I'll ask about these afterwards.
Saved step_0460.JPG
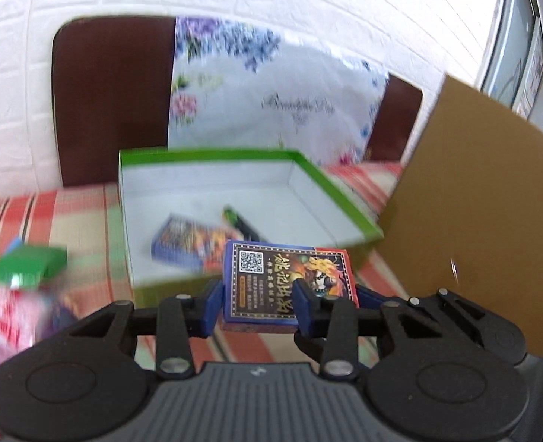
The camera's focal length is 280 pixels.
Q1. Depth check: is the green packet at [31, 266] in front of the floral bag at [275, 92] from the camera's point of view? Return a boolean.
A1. True

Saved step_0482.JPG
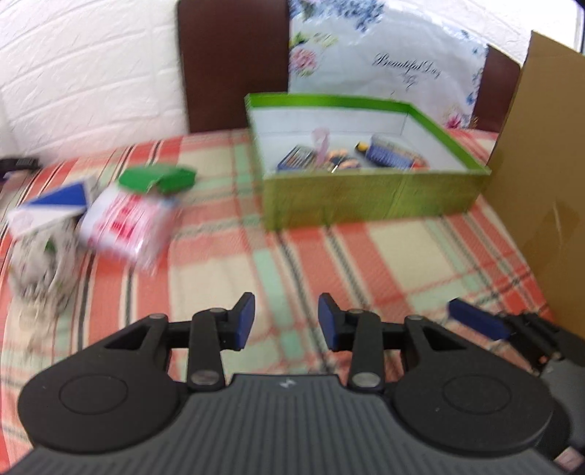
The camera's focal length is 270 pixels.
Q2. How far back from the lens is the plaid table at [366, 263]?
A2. 24.3 centimetres

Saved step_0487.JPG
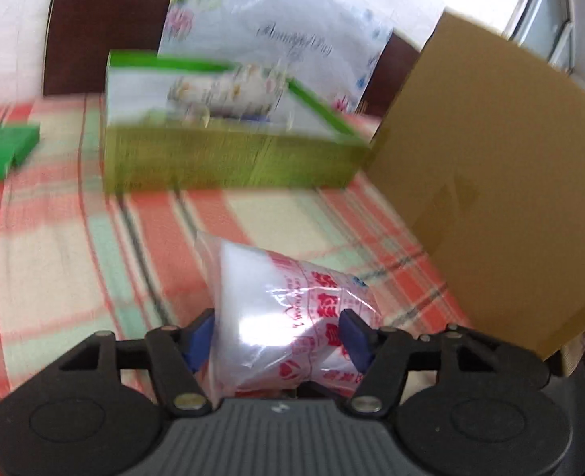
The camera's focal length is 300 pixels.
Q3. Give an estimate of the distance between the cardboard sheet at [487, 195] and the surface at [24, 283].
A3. 39.9 centimetres

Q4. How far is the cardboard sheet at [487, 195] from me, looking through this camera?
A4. 26.4 centimetres

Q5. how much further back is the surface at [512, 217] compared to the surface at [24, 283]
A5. 11.4 centimetres

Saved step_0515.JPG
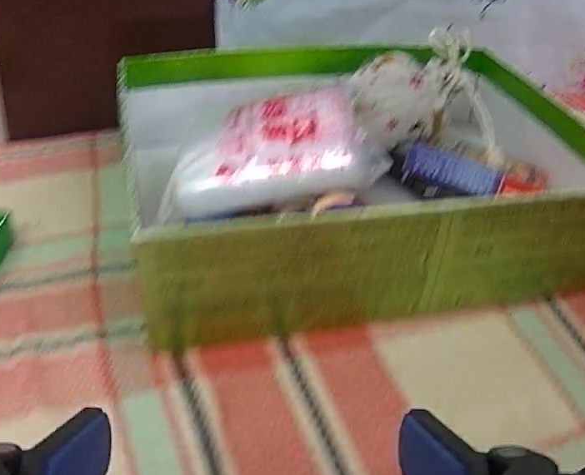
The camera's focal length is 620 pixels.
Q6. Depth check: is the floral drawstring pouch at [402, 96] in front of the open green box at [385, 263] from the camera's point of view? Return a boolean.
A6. False

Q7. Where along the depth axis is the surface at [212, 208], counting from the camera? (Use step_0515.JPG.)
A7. 31.2 centimetres

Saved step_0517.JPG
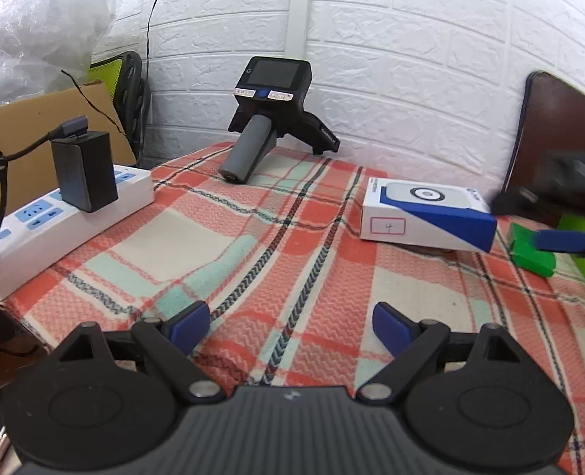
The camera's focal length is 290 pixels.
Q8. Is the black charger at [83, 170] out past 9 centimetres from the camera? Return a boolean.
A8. True

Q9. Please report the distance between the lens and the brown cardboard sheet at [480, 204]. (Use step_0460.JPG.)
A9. 24.2 centimetres

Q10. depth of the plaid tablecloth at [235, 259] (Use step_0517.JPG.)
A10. 20.3 centimetres

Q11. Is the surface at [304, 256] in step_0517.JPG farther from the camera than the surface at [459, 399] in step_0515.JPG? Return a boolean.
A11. False

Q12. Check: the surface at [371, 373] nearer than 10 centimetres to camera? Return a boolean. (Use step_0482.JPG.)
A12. True

